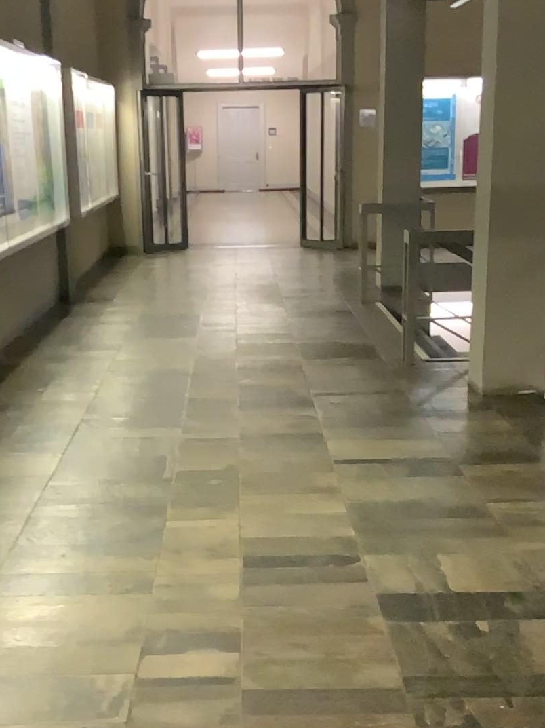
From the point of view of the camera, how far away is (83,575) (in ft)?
12.4

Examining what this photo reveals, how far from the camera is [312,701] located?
2898 millimetres

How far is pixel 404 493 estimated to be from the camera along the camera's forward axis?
4.63 metres

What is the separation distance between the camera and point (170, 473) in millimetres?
4913

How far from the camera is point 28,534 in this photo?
13.7 ft

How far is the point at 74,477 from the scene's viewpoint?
4.86m

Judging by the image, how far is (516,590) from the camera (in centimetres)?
362

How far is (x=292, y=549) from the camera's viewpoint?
401 cm

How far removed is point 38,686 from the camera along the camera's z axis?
2976 mm
